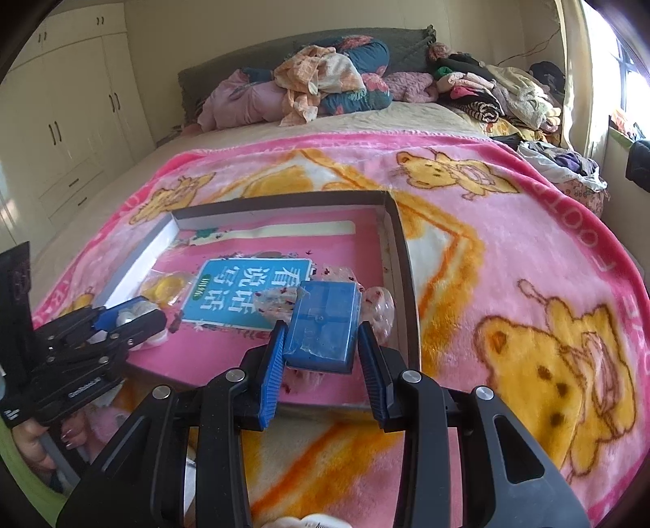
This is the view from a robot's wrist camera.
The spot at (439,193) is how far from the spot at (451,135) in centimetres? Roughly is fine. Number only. 37
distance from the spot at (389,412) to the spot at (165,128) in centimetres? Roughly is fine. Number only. 303
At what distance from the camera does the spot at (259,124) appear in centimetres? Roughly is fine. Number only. 105
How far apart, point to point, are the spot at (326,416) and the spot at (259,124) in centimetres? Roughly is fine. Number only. 125
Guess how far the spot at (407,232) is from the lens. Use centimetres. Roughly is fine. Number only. 26
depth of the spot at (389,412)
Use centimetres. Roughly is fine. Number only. 6
